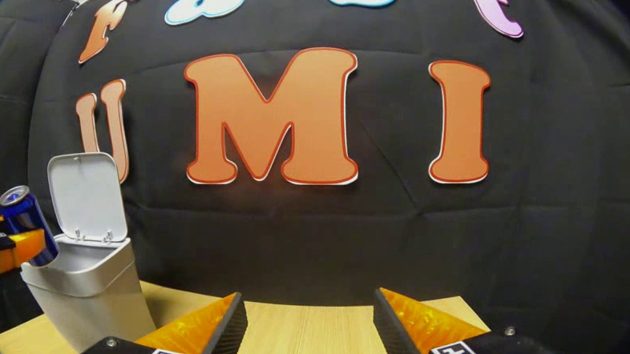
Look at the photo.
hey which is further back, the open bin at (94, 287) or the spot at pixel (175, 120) Between the open bin at (94, 287) and the spot at pixel (175, 120), the object deeper in the scene is the spot at pixel (175, 120).
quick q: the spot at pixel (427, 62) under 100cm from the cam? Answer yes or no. yes
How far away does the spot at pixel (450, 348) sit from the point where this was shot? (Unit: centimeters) The spot at pixel (450, 348) sits 6.3cm from the camera.
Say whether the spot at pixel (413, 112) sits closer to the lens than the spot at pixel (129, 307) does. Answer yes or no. no
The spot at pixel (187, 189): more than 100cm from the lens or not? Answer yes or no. no
